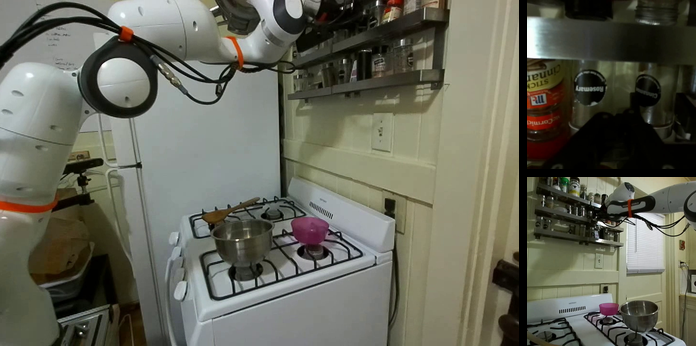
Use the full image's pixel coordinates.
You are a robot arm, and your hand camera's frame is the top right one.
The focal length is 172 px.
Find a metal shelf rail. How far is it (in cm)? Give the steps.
Location: (613, 40)
Edge pixels: (622, 61), (624, 23)
Span in pixels = sqrt((624 - 622)^2 + (61 - 23)^2) = 38 px
Actual span: about 2.3 cm
Depth = focal length * actual span / span in pixels = 172 * 2.3 / 38 = 10.4 cm
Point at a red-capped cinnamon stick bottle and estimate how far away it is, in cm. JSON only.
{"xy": [536, 86], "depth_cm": 13.6}
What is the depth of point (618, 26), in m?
0.108
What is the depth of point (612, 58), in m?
0.111
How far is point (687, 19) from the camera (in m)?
0.194
